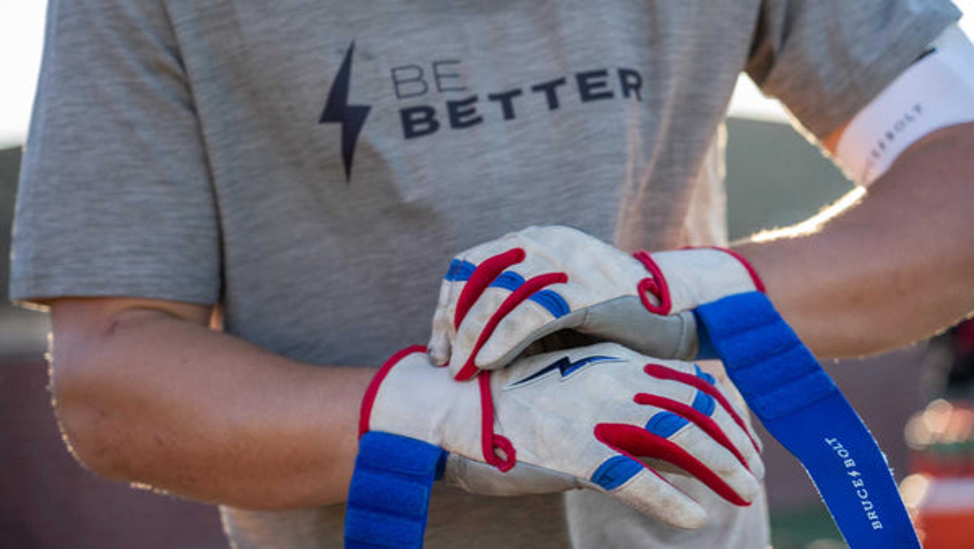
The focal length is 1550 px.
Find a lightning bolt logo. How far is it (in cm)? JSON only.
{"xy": [344, 112], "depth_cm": 93.4}
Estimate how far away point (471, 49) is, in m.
0.943
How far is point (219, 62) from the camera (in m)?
0.935
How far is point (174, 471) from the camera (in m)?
0.896
